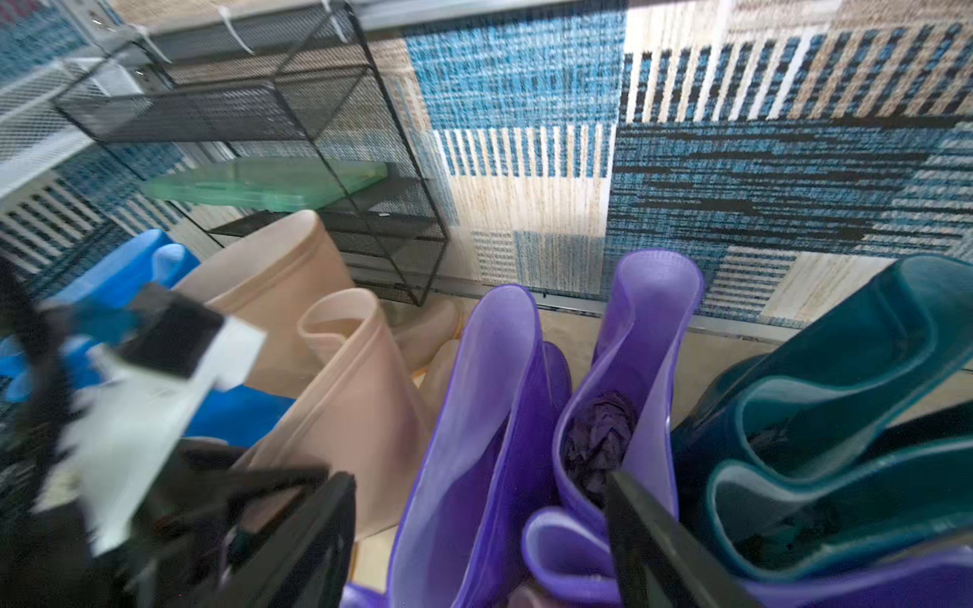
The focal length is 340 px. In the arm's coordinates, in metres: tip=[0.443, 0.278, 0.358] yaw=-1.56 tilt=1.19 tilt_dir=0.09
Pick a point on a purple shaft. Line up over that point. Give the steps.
Purple shaft: pixel (474, 421)
Spot straight below the gripper: (518, 544)
Gap right in the image ~ -0.024 m
Gap up in the image ~ 0.060 m
Image right, in the arm's axes = (cos(yaw), sin(yaw)) = (cos(-1.56), sin(-1.56)) = (0.011, -1.000)
Image up, in the arm's axes = (-sin(yaw), cos(yaw)) = (1.000, 0.011)
Move = gap right * image right + gap up * image up = -0.024 * (0.011, -1.000) + 0.060 * (1.000, 0.011) = (0.060, 0.025) m
Target = tip + move = (0.443, 0.278) + (0.060, 0.025) = (0.503, 0.303) m
Length of the move = sqrt(0.060**2 + 0.025**2) = 0.065 m
Lined up to begin with (within 0.02 m)? 0.065 >= 0.02, so no
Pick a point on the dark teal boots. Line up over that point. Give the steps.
Dark teal boots: pixel (841, 421)
Spot straight below the gripper: (518, 544)
Gap right in the image ~ 0.156 m
Gap up in the image ~ 0.042 m
Image right, in the arm's axes = (cos(yaw), sin(yaw)) = (cos(-1.56), sin(-1.56)) = (0.011, -1.000)
Image up, in the arm's axes = (-sin(yaw), cos(yaw)) = (1.000, 0.011)
Move = gap right * image right + gap up * image up = 0.156 * (0.011, -1.000) + 0.042 * (1.000, 0.011) = (0.044, -0.156) m
Target = tip + move = (0.443, 0.278) + (0.044, -0.156) = (0.487, 0.122) m
Length of the move = sqrt(0.044**2 + (-0.156)**2) = 0.162 m
Lined up to begin with (within 0.02 m)? 0.162 >= 0.02, so no
